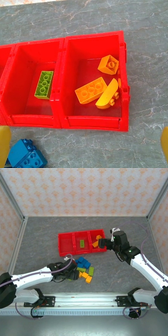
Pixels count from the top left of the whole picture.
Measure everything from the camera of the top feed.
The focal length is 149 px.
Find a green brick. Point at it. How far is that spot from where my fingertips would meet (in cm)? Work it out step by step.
Where the fingertips would meet: pixel (86, 133), depth: about 9.3 cm
Green brick: pixel (44, 85), depth: about 34.8 cm
Forward = object depth - fingertip depth = 34.8 - 9.3 = 25.5 cm
Right of the fingertips: about -9.8 cm
Down from the fingertips: about -1.8 cm
Distance = sqrt(forward^2 + right^2 + down^2) = sqrt(25.5^2 + (-9.8)^2 + (-1.8)^2) = 27.4 cm
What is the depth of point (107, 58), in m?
0.321
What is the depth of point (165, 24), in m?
0.360
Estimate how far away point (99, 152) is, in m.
0.274
